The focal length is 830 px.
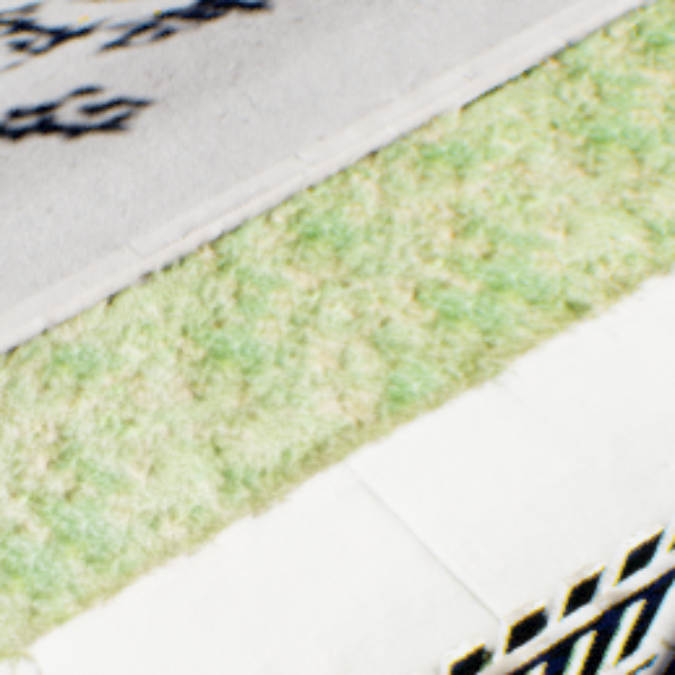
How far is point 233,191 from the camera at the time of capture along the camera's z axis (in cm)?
602

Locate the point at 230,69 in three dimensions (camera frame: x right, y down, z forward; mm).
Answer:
(-928, -2079, 7164)

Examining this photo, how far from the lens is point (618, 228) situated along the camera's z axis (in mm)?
5187

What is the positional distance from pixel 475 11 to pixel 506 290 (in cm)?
322

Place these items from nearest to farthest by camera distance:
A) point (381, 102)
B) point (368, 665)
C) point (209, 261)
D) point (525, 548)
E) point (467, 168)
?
1. point (368, 665)
2. point (525, 548)
3. point (209, 261)
4. point (467, 168)
5. point (381, 102)

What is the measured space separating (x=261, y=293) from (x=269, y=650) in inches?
89.7

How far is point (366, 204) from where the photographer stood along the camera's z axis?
5.56m

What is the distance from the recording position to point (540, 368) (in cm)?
450

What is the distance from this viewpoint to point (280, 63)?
713 centimetres

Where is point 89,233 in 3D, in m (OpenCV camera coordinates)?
(-1.75, -0.72, 5.85)

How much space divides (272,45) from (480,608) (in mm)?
5241

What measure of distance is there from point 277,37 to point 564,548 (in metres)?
5.15

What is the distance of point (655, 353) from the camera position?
4520 mm

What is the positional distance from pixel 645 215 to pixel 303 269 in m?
1.85

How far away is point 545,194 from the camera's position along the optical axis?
215 inches

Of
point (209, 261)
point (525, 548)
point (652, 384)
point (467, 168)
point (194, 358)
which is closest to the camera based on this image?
point (525, 548)

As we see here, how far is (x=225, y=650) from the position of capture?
135 inches

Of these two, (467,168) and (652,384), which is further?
(467,168)

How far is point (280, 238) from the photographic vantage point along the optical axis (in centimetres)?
541

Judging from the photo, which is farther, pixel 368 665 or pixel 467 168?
pixel 467 168

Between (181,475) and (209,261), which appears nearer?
(181,475)

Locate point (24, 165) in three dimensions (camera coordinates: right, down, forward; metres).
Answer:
(-2.47, -1.33, 6.54)

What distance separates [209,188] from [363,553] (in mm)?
3211
